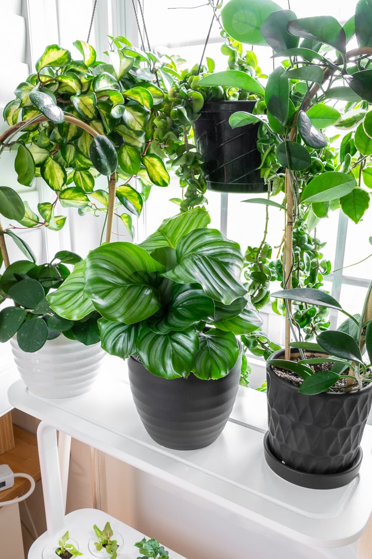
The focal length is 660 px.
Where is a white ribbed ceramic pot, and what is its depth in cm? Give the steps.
Pixel: (59, 367)
Edge pixels: (18, 368), (98, 366)
Apparent size = √((98 - 18)² + (368 - 366)²) = 80 px
Physical size ≈ 13.7 cm
Depth = focal length · physical size / apparent size = 660 · 13.7 / 80 = 113.0 cm
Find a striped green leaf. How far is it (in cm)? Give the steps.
Pixel: (122, 281)
Edge pixels: (101, 246), (144, 319)
Apparent size = √((144 - 101)² + (319 - 246)²) = 85 px
Physical size ≈ 11.3 cm
Depth = focal length · physical size / apparent size = 660 · 11.3 / 85 = 87.7 cm
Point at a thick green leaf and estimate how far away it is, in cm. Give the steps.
Pixel: (210, 265)
Edge pixels: (182, 239), (244, 295)
Apparent size = √((244 - 182)² + (295 - 239)²) = 84 px
Physical size ≈ 10.7 cm
Depth = focal length · physical size / apparent size = 660 · 10.7 / 84 = 84.1 cm
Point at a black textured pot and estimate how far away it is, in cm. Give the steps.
Pixel: (183, 405)
Edge pixels: (134, 401), (230, 410)
Apparent size = √((230 - 134)² + (410 - 401)²) = 96 px
Physical size ≈ 14.1 cm
Depth = focal length · physical size / apparent size = 660 · 14.1 / 96 = 96.9 cm
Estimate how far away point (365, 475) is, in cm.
99.0
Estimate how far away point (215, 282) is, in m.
0.844
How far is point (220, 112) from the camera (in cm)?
102.1
